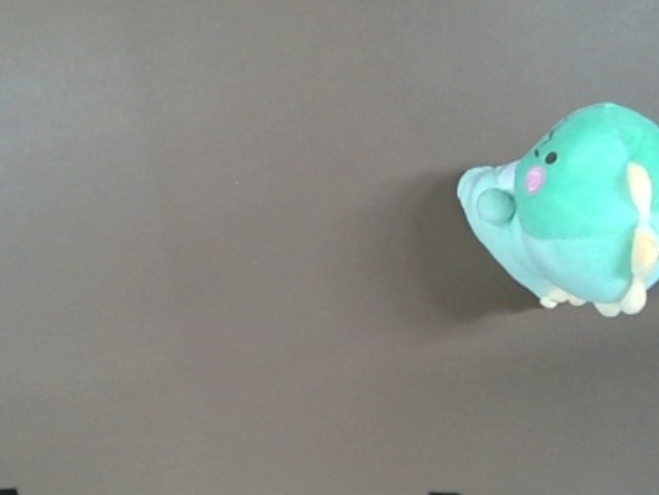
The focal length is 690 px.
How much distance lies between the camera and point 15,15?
55.4 centimetres

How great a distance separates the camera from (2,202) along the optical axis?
22.55 inches

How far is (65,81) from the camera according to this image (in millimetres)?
564

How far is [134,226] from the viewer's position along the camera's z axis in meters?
0.583

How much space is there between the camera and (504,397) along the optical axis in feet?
2.049

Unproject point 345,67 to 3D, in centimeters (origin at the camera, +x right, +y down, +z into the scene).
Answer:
(1.2, -14.9, 57.8)

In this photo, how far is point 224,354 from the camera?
603mm

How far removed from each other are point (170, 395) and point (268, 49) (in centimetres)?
31.1

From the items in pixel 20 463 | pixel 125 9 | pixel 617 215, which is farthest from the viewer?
pixel 20 463

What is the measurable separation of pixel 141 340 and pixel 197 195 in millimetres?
137

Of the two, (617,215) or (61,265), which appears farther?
(61,265)

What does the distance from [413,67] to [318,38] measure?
0.082 meters

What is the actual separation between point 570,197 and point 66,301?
1.357ft

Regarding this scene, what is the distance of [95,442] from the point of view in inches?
23.85

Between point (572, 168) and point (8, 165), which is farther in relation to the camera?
point (8, 165)

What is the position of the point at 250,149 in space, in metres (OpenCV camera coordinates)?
(-0.067, -0.083, 0.582)

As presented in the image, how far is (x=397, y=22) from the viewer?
1.889ft

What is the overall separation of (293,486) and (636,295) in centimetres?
34.2

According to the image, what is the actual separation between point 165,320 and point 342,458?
201 millimetres

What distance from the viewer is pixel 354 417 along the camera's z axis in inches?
24.34

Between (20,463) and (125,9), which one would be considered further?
(20,463)

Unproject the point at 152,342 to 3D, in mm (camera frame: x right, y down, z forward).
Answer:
(-156, 83, 597)

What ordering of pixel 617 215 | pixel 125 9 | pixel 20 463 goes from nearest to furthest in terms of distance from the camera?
1. pixel 617 215
2. pixel 125 9
3. pixel 20 463
